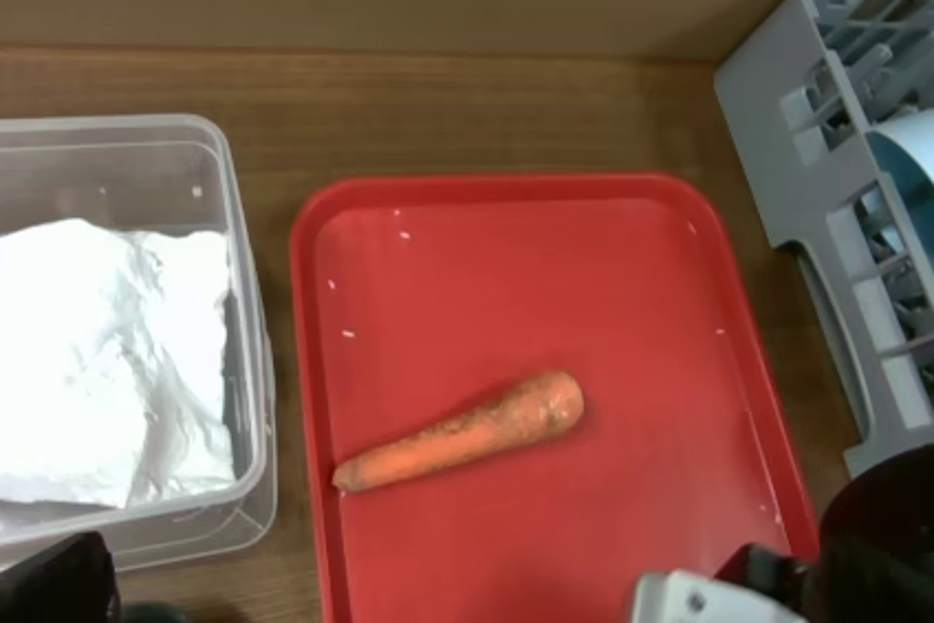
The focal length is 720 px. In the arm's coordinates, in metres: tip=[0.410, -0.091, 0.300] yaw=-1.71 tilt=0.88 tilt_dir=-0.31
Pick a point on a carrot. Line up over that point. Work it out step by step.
Carrot: at (538, 410)
Going straight down, the gripper lands at: (340, 607)
Error right in the image ≈ 0.099 m
Error up in the image ≈ 0.104 m
Image right, in the arm's axes = (cos(yaw), sin(yaw)) = (cos(-1.71), sin(-1.71)) = (-0.139, -0.990)
Image up, in the arm's axes = (-sin(yaw), cos(yaw)) = (0.990, -0.139)
Move = error right × image right + error up × image up = 0.099 × (-0.139, -0.990) + 0.104 × (0.990, -0.139) = (0.089, -0.112) m
New position = tip + move = (0.410, -0.091) + (0.089, -0.112) = (0.499, -0.203) m
Length of the move = √(0.089² + (-0.112)²) = 0.143 m
Already lined up (within 0.02 m)? 0.143 ≥ 0.02, so no
